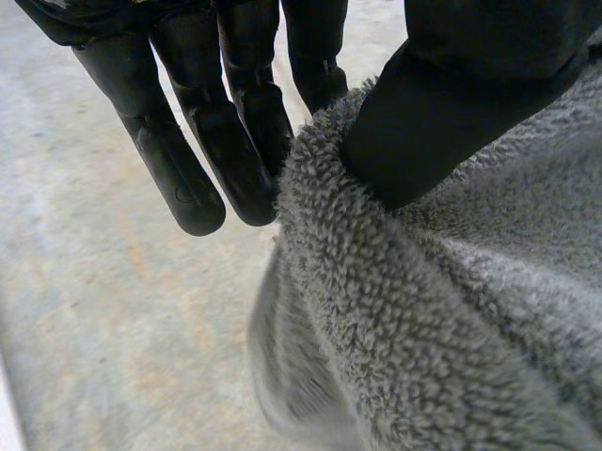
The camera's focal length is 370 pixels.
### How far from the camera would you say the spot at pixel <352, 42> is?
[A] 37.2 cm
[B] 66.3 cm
[B]

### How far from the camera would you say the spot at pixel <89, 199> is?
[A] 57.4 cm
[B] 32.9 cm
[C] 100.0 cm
[A]

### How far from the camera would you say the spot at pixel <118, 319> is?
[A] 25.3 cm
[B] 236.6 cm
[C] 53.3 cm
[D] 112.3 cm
[C]

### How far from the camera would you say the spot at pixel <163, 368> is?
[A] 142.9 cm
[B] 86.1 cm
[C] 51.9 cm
[C]

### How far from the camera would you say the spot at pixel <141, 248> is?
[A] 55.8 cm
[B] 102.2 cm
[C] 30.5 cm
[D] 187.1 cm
[A]

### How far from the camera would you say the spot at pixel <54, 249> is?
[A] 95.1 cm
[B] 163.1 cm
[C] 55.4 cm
[C]

